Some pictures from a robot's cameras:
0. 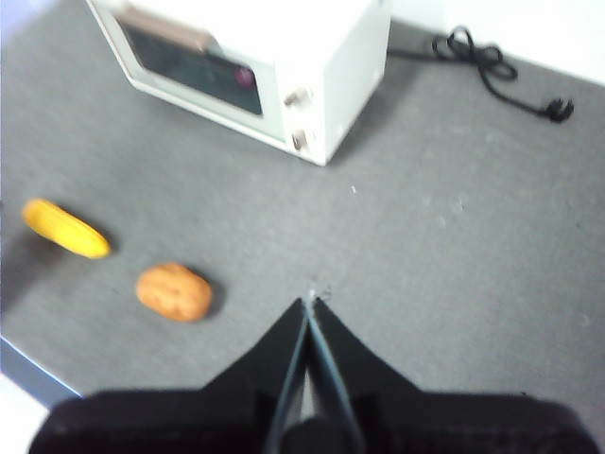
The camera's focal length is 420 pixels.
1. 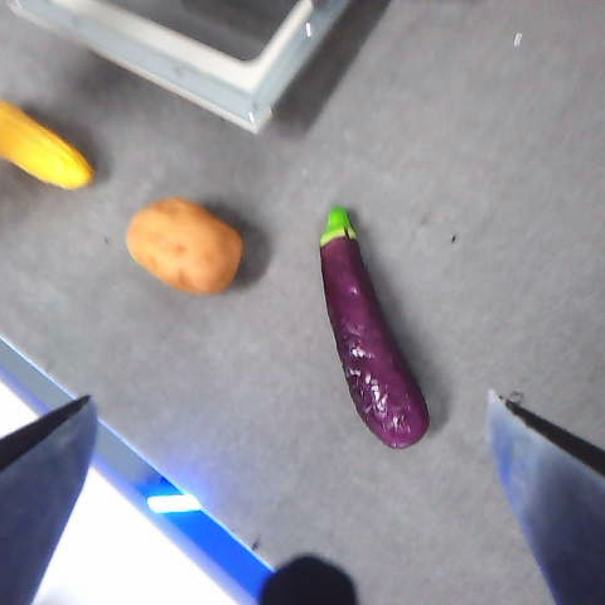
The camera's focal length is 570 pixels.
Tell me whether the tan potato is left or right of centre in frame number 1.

left

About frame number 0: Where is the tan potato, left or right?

left

